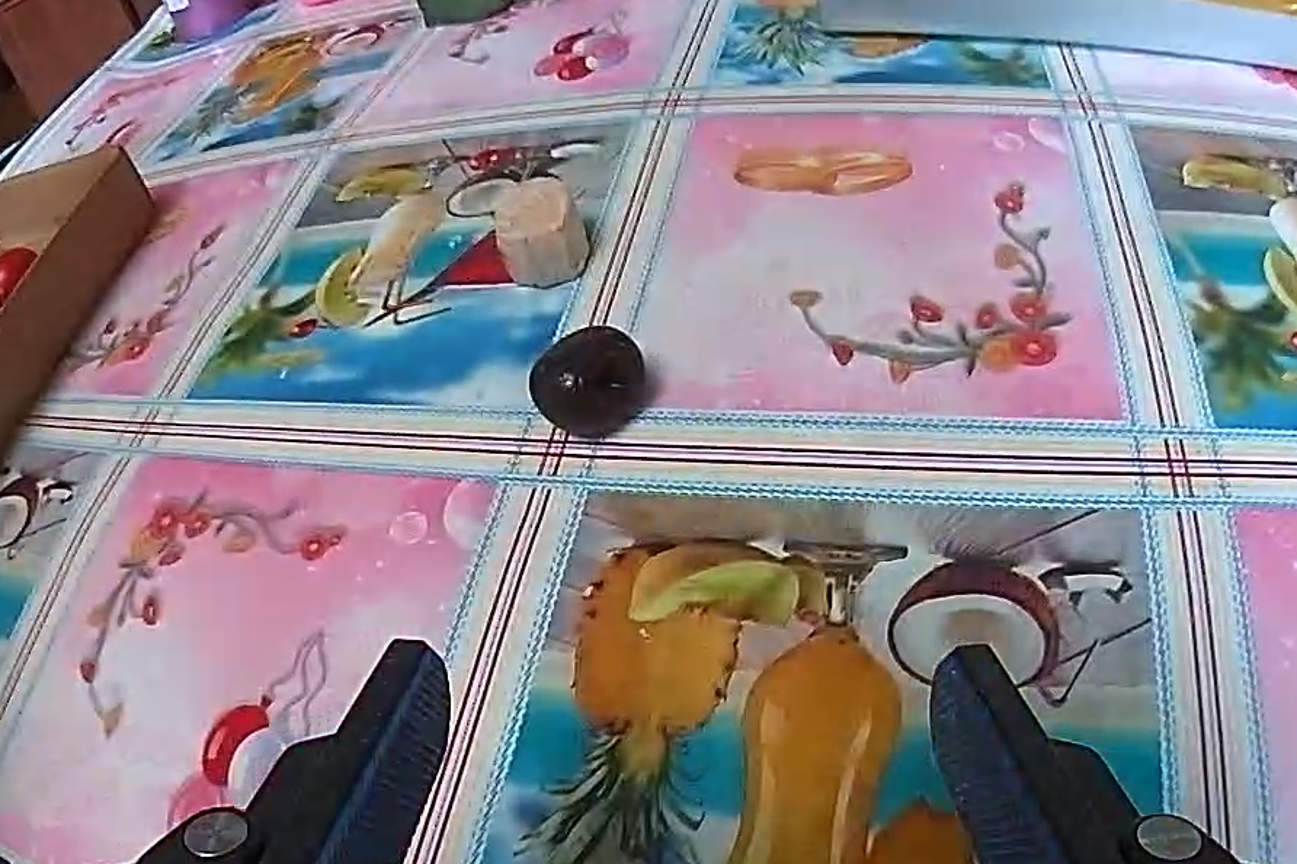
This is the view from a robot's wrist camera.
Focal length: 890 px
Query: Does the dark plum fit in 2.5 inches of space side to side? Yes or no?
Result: yes
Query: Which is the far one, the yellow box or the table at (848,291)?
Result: yellow box
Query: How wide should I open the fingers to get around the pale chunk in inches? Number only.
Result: 1.0
